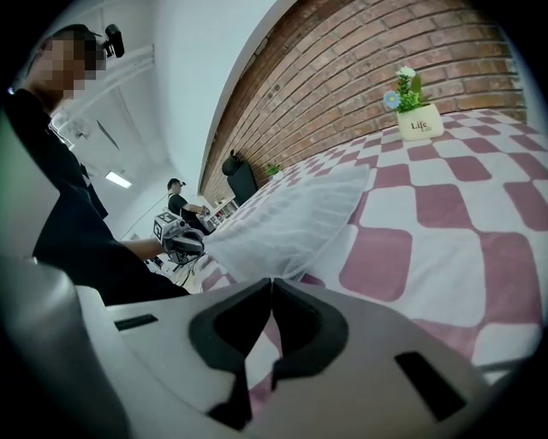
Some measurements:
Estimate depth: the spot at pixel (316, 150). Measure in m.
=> 0.691 m.
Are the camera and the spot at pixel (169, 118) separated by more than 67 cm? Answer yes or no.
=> Yes.
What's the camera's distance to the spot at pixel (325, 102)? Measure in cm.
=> 46.6 cm.
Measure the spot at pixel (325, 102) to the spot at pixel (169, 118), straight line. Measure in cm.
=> 223.0 cm.
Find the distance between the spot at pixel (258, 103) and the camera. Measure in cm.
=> 67.1 cm.
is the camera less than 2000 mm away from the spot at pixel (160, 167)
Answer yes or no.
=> No.
